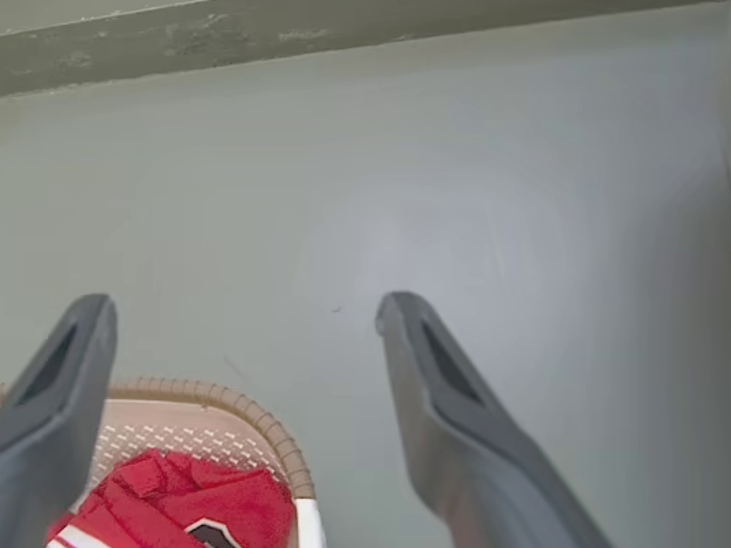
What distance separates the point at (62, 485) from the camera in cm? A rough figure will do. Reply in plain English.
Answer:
Roughly 8 centimetres from the viewpoint.
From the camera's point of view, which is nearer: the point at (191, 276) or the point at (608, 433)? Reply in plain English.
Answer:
Should be the point at (608, 433).
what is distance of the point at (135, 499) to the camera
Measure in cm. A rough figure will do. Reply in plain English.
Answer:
38 centimetres, roughly.
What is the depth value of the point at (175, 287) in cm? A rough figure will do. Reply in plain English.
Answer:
It's roughly 51 centimetres from the lens.
